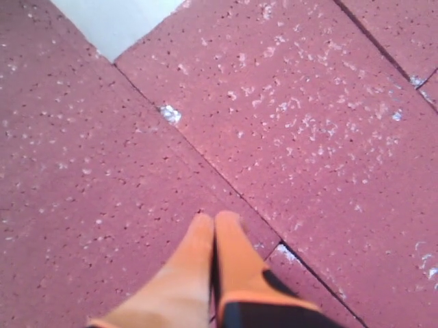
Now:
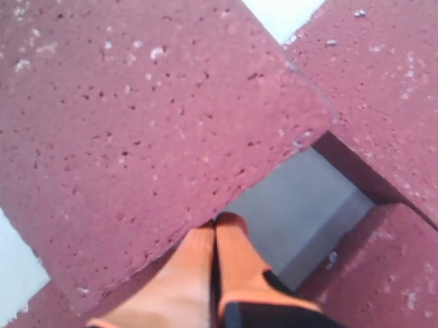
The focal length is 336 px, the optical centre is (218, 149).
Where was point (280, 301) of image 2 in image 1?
on the gripper
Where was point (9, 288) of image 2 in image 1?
out of view
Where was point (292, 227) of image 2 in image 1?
out of view
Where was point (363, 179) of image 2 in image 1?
out of view
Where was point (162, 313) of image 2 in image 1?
on the gripper
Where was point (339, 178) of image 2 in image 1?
out of view
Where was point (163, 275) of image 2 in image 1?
on the gripper
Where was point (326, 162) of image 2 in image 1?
out of view
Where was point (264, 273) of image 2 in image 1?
on the gripper
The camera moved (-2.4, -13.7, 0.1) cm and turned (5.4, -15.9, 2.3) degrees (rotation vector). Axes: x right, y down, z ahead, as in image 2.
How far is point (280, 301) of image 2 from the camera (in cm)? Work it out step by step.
Match in image 1: it moves with the camera, so can't triangulate
Estimated depth ≈ 6.8 cm
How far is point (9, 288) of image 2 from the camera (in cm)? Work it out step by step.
Match in image 1: out of view, so can't triangulate
Estimated depth ≈ 24.9 cm
